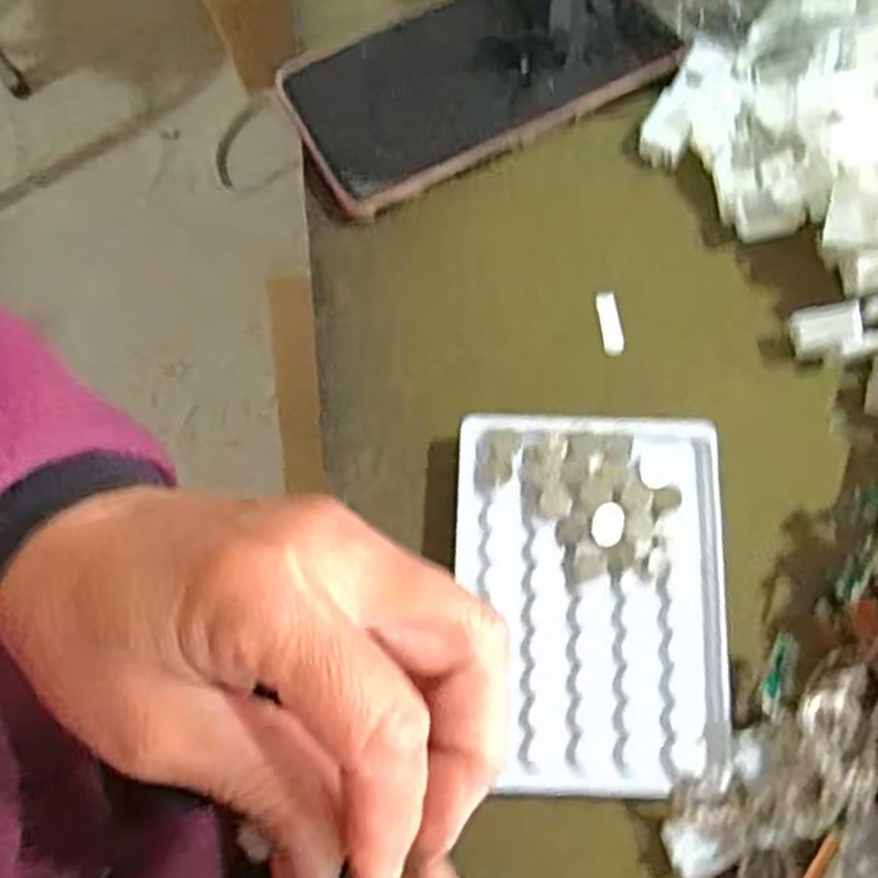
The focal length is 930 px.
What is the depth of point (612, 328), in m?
0.37
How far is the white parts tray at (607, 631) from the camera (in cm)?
33.1
